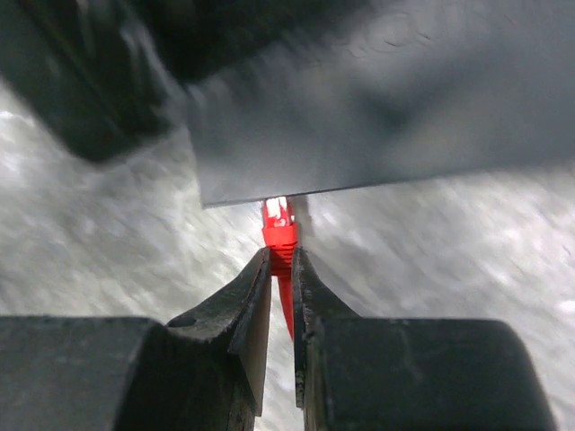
The estimated depth of the spot at pixel (49, 376) from the camera is 0.031 m.
The distance from the camera to the small red plug at pixel (279, 228) is 0.150 m.
The distance between the lens and the spot at pixel (442, 36) is 0.116 m.
The camera sees the spot at pixel (467, 274) at a depth of 0.144 m.
The photo places the spot at pixel (28, 129) at a depth of 0.191 m.
The camera depth at the spot at pixel (67, 306) is 0.198 m.
The photo places the spot at pixel (549, 391) at a depth of 0.141 m.
From the lens, the spot at pixel (556, 282) is about 0.136 m away.
